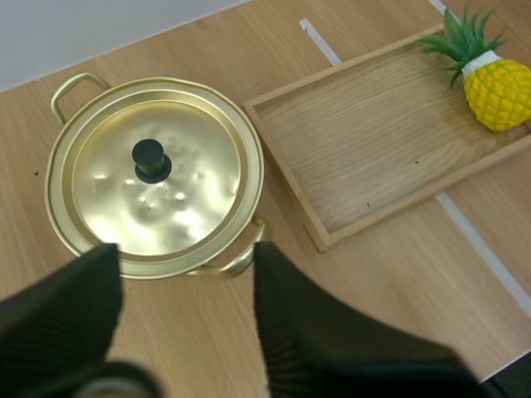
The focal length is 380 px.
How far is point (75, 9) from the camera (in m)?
0.38
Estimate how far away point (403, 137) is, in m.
0.38
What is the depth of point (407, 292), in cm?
32.2
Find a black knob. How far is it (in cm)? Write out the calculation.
Location: (152, 167)
Edge pixels: (140, 141), (160, 181)
Size in the image = sqrt((160 - 140)^2 + (181 - 141)^2) = 45 px
True size ≈ 3.4 cm
Depth = focal length * true size / size in the image = 380 * 3.4 / 45 = 28.7 cm
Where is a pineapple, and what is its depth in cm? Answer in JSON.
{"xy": [497, 82], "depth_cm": 34.4}
